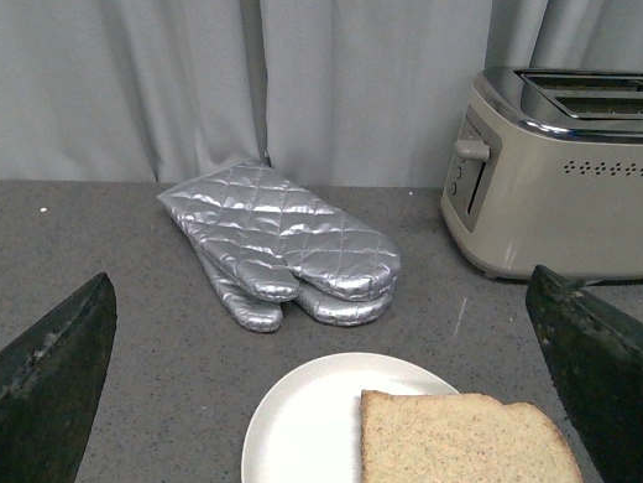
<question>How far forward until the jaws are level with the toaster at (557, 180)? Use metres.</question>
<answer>The remaining forward travel before the fingers are even with the toaster at (557, 180) is 0.311 m.</answer>
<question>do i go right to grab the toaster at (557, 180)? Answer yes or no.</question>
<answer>Yes.</answer>
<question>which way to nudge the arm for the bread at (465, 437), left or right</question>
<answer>Measured against the claw, the bread at (465, 437) lies right.</answer>
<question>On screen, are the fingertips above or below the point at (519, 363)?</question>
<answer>The fingertips appear above the point at (519, 363) in the photo.</answer>
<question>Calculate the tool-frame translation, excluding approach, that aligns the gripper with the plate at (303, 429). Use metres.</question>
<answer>To line the gripper up with the plate at (303, 429) in its own frame, it should move 0.016 m to the right and 0.277 m down.</answer>
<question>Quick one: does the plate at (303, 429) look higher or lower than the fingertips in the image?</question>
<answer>The plate at (303, 429) is lower in the image.</answer>
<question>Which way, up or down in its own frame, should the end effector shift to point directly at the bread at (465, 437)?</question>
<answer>In the gripper's own frame, pointing straight at the bread at (465, 437) requires the gripper to move down.</answer>
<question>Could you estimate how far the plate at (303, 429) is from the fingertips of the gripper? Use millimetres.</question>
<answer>The plate at (303, 429) sits 320 mm from the gripper's fingertips.</answer>
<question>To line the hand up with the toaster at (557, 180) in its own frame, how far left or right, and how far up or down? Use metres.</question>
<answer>Aligning the claw with the toaster at (557, 180) in the gripper's own frame takes 0.251 m to the right and 0.144 m down.</answer>
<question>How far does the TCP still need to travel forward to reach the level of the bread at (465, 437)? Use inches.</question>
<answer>The forward distance from the fingertips along the gripper's axis to the bread at (465, 437) is 5.5 in.</answer>
